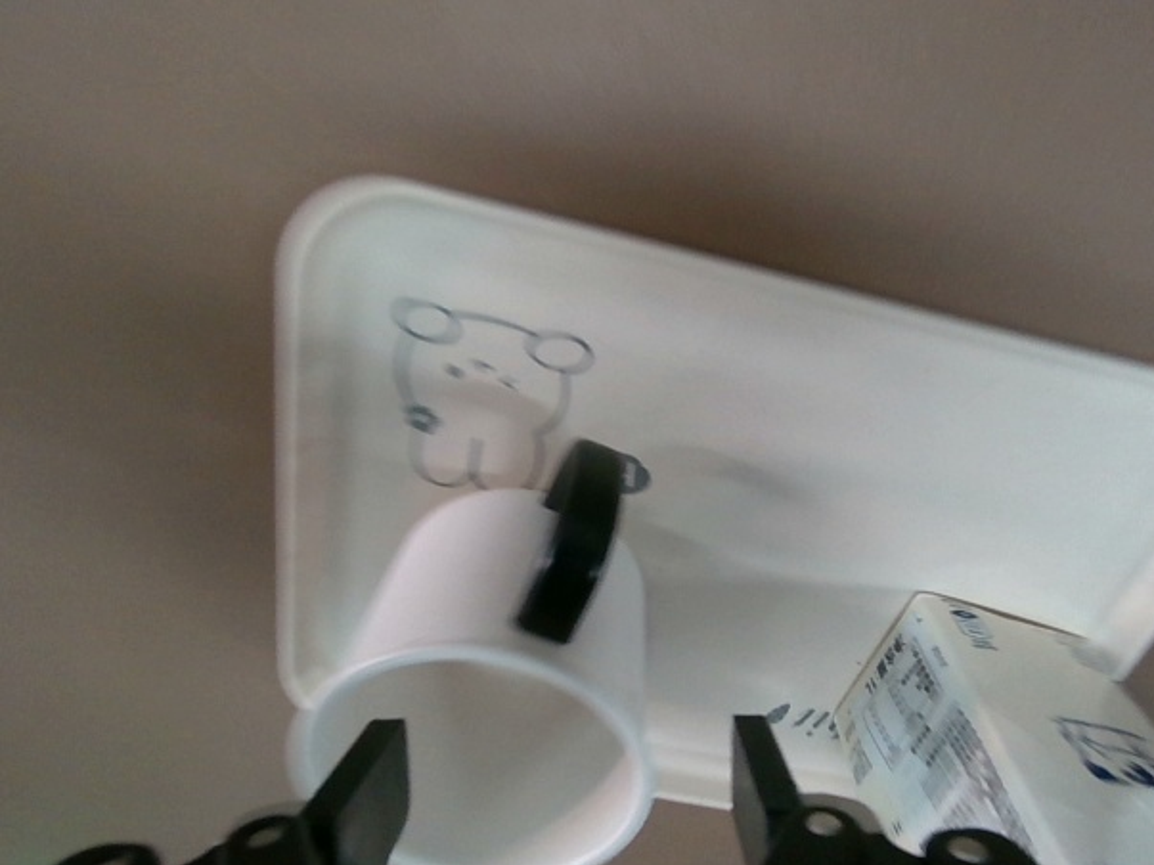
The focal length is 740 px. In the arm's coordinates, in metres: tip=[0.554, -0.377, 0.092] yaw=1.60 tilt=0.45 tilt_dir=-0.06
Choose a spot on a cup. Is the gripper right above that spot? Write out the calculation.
Cup: at (500, 640)
Going straight down, the gripper lands at: (580, 673)
Offset right in the picture: about -0.020 m
Offset up in the picture: about 0.009 m
Picture right, in the arm's axes = (cos(yaw), sin(yaw)) = (cos(1.60), sin(1.60)) = (-0.029, 1.000)
Picture up, in the arm's axes = (-sin(yaw), cos(yaw)) = (-1.000, -0.029)
Move = offset right * picture right + offset up * picture up = -0.020 * (-0.029, 1.000) + 0.009 * (-1.000, -0.029) = (-0.008, -0.020) m
Target = tip + move = (0.554, -0.377) + (-0.008, -0.020) = (0.546, -0.397) m
Distance to move = sqrt((-0.008)^2 + (-0.020)^2) = 0.022 m
Lined up (within 0.02 m)? 0.022 >= 0.02, so no
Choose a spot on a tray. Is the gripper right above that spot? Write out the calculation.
Tray: at (839, 450)
Going straight down, the gripper lands at: (580, 673)
Offset right in the picture: about 0.079 m
Offset up in the picture: about 0.017 m
Picture right, in the arm's axes = (cos(yaw), sin(yaw)) = (cos(1.60), sin(1.60)) = (-0.029, 1.000)
Picture up, in the arm's axes = (-sin(yaw), cos(yaw)) = (-1.000, -0.029)
Move = offset right * picture right + offset up * picture up = 0.079 * (-0.029, 1.000) + 0.017 * (-1.000, -0.029) = (-0.019, 0.079) m
Target = tip + move = (0.554, -0.377) + (-0.019, 0.079) = (0.535, -0.298) m
Distance to move = sqrt((-0.019)^2 + 0.079^2) = 0.081 m
Lined up (within 0.02 m)? 0.081 >= 0.02, so no
